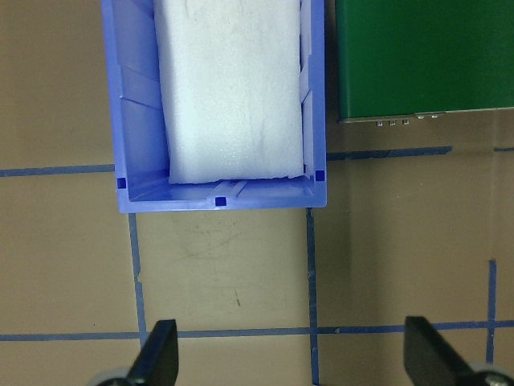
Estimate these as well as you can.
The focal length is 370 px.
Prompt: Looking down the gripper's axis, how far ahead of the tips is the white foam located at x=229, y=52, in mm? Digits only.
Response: 301

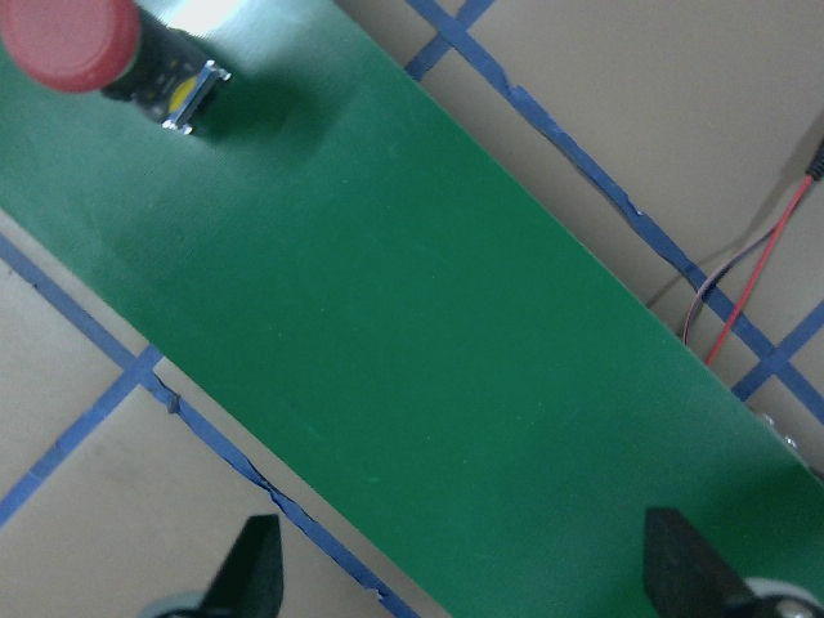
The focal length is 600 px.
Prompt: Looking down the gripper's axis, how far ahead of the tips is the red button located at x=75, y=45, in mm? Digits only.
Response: 31

